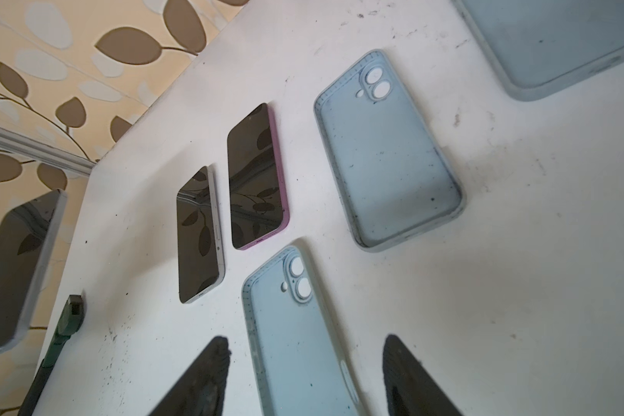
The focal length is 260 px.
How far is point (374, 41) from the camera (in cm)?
23.7
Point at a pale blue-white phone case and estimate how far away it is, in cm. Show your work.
Pixel: (401, 194)
Opposite edges: (333, 172), (427, 128)
Apparent size = √((427 - 333)² + (172 - 128)²) = 104 px
Physical size ≈ 7.5 cm
Distance = focal length · physical size / apparent size = 260 · 7.5 / 104 = 18.8 cm
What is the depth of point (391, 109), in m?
0.201
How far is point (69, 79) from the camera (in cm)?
54.6
